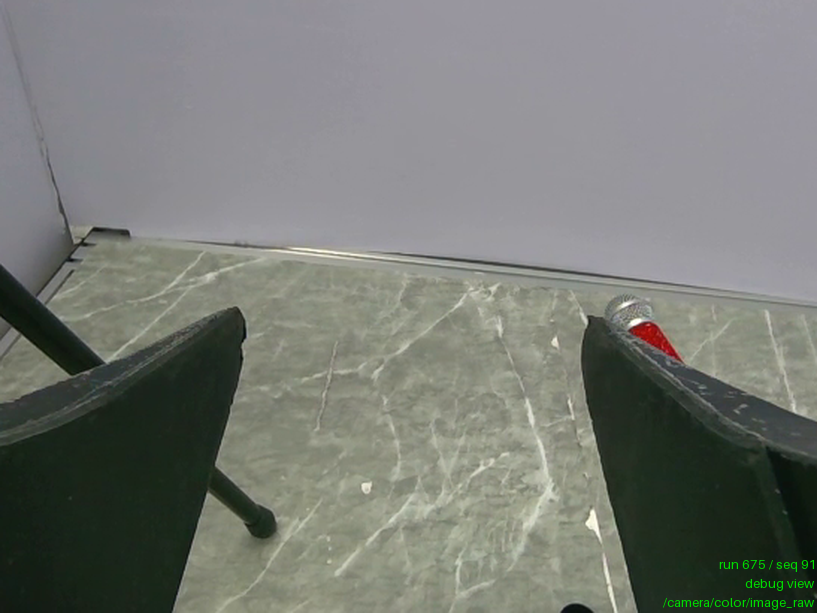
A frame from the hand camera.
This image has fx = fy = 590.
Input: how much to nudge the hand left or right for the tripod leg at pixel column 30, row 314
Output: Left by 15.1 cm.
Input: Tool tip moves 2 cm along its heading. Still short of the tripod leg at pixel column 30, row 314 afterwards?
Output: Yes.
